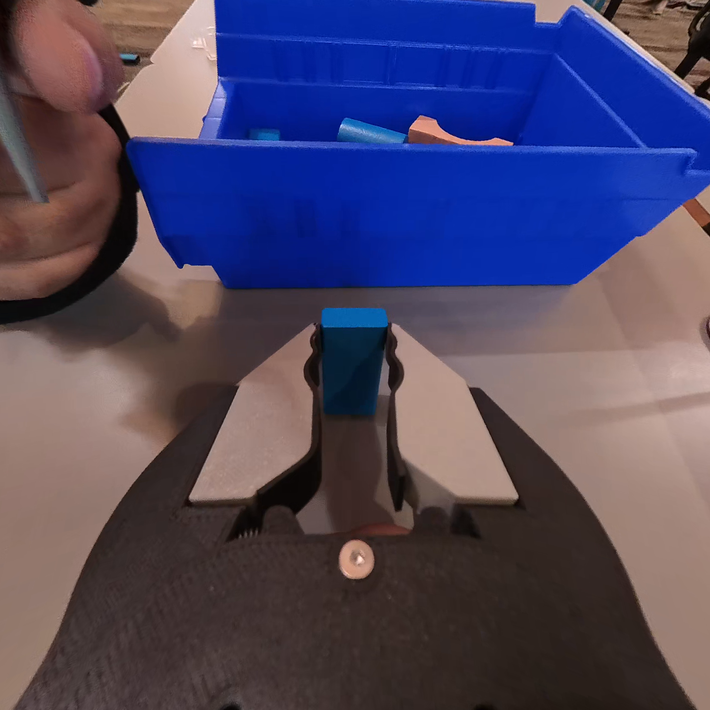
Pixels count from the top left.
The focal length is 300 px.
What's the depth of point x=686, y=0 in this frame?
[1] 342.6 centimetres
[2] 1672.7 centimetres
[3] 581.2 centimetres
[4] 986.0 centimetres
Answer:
[1]
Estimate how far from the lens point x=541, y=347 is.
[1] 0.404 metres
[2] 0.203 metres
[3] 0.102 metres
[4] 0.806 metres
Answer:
[2]
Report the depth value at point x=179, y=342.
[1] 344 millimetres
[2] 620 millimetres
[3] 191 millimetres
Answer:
[3]
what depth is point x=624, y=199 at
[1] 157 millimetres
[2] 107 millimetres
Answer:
[1]
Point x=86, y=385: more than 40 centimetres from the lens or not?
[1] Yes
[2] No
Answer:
[2]
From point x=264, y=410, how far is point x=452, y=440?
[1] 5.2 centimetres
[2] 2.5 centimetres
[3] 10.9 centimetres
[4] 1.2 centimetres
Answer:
[1]
